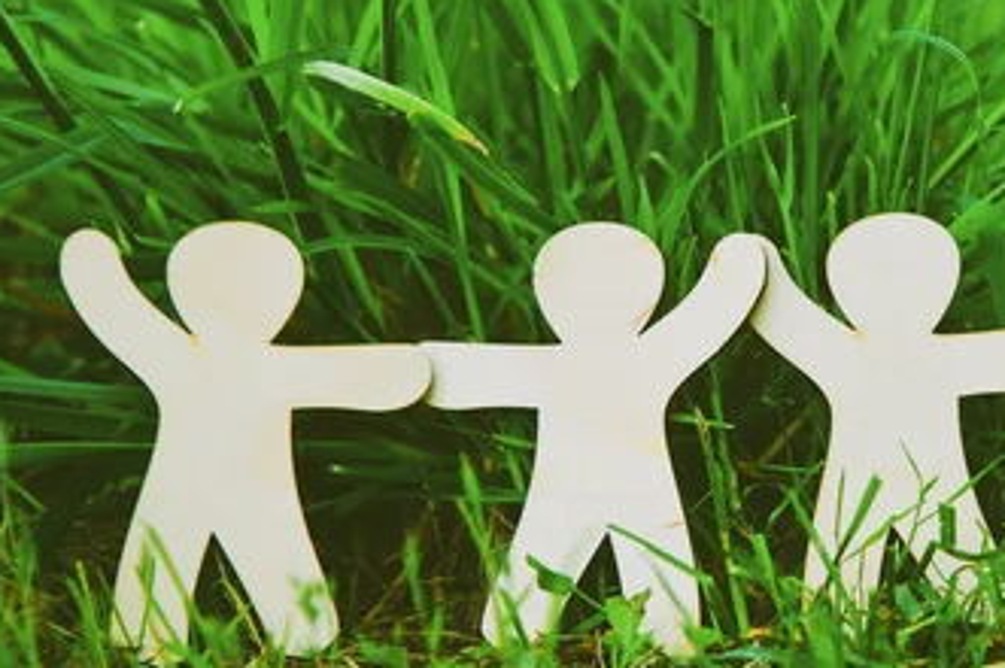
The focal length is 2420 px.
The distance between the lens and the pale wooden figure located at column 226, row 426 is 561 millimeters.
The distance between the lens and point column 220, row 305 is 561 millimeters.
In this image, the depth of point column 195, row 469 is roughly 560 millimeters.
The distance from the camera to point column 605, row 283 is 558 millimeters.
